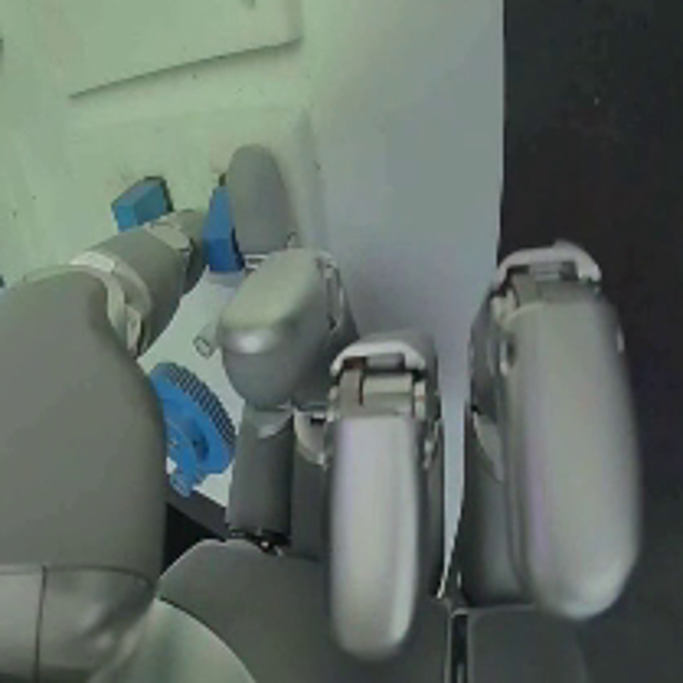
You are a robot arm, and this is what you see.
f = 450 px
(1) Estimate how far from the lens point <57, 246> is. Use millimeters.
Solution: Around 214 millimeters.
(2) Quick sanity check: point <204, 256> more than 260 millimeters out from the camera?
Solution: no
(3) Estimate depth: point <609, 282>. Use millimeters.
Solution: 115 millimeters.
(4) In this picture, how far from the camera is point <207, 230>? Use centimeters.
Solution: About 12.8 centimeters.
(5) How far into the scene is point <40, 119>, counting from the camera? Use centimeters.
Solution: Roughly 16.5 centimeters.
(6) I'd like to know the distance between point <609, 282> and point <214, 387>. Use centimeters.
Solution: About 17.3 centimeters apart.
